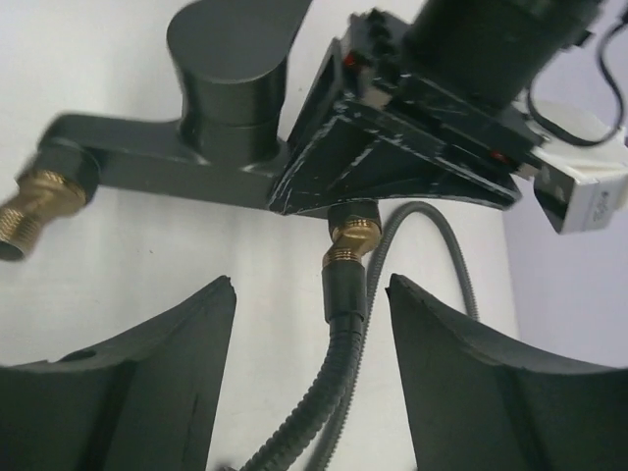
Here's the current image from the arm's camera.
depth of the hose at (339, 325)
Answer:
17.1 cm.
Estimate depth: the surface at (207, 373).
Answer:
11.4 cm.
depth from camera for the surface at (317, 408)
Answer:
13.8 cm.
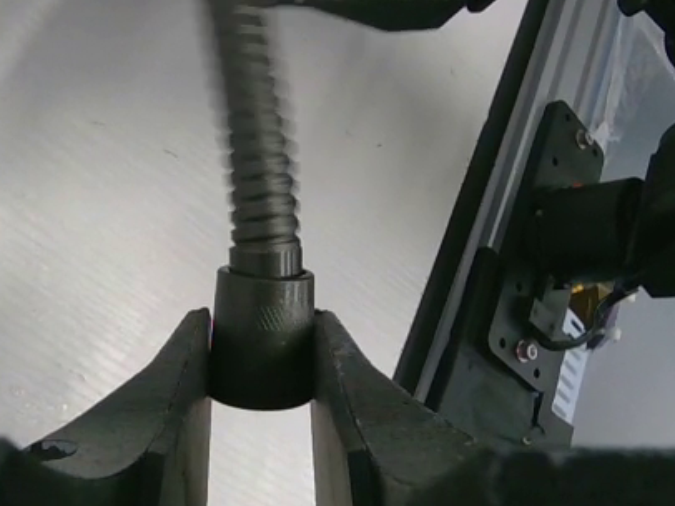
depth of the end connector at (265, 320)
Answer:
12.9 cm.
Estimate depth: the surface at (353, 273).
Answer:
34.5 cm.
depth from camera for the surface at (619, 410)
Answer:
51.1 cm.
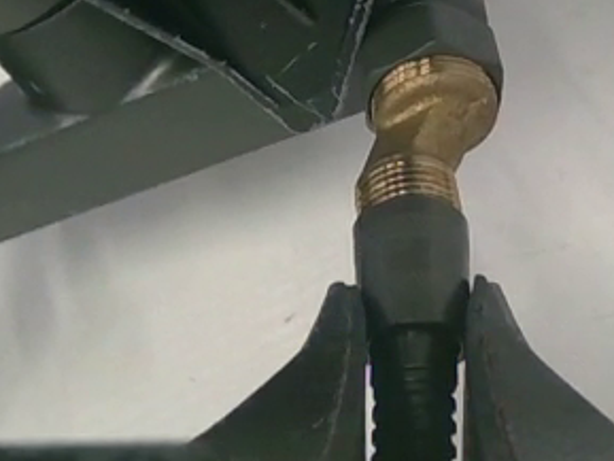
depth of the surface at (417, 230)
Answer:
13.9 cm.
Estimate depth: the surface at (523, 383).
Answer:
9.5 cm.
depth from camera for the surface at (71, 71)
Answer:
18.1 cm.
